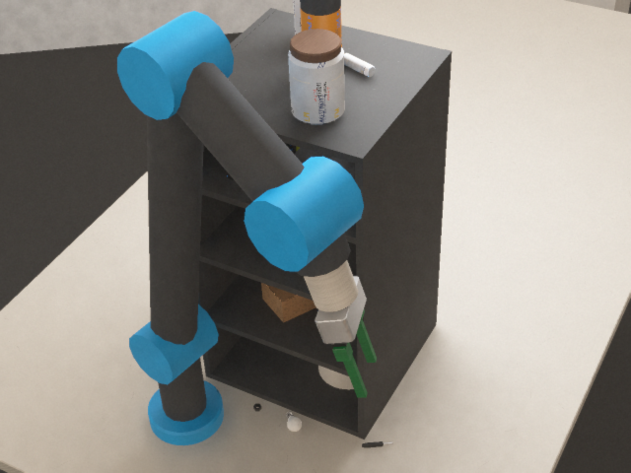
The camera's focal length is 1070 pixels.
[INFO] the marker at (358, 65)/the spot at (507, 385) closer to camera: the marker at (358, 65)
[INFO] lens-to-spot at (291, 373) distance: 6.5ft
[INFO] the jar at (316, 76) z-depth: 4.8ft
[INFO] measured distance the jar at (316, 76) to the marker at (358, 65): 0.6ft
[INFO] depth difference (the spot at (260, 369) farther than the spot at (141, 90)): 2.1ft
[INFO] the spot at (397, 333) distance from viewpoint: 6.1ft
